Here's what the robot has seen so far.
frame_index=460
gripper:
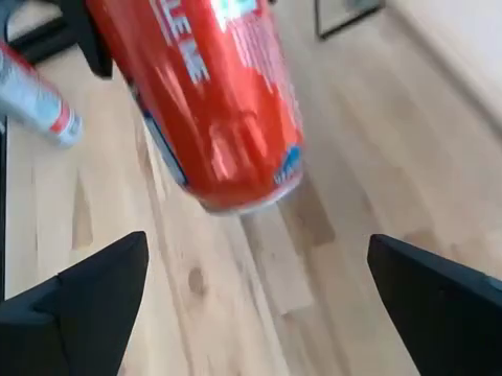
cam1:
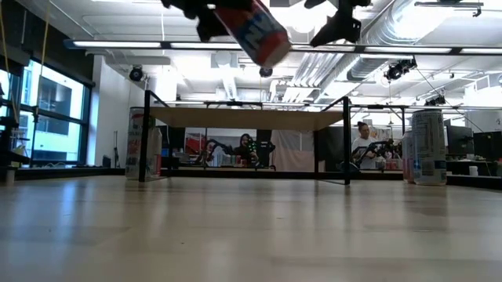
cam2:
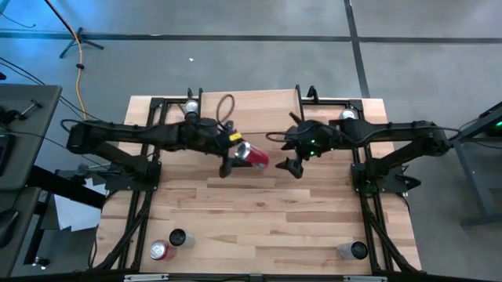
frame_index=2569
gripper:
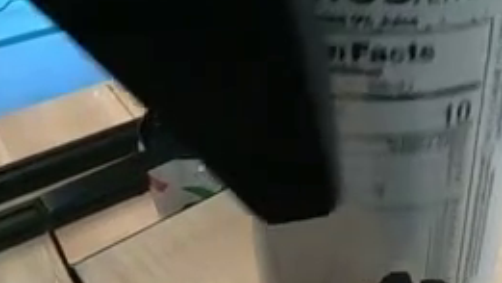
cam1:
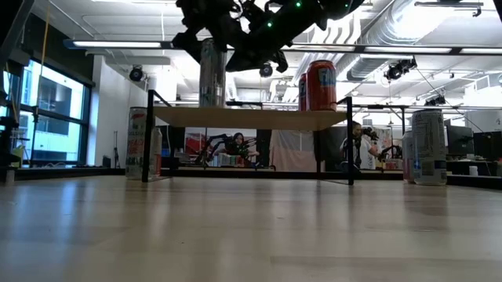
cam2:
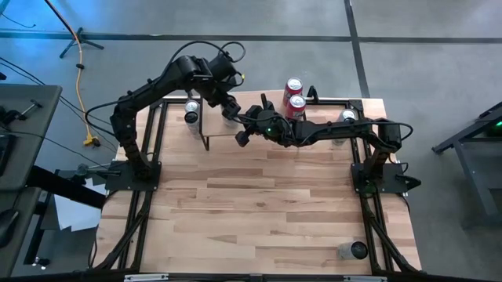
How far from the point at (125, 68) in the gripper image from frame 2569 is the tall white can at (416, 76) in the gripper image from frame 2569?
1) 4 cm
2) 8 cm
1)
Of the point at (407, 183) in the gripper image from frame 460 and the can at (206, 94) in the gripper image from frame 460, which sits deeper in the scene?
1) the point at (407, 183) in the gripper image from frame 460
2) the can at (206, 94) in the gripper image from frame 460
1)
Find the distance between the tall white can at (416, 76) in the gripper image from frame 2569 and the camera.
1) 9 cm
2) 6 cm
1)
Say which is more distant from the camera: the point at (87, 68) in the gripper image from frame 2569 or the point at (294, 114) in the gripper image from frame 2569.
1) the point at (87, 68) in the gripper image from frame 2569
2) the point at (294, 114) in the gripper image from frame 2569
1)
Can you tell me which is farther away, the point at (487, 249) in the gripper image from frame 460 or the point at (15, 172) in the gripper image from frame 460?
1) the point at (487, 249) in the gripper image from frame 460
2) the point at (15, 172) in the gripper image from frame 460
2)
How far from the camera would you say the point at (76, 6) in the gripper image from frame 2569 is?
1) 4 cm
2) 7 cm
2)
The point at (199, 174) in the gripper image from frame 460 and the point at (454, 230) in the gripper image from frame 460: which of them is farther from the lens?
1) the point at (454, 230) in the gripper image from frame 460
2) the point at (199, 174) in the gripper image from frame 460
1)
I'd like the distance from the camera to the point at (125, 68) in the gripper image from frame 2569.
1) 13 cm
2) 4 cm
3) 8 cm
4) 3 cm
3)
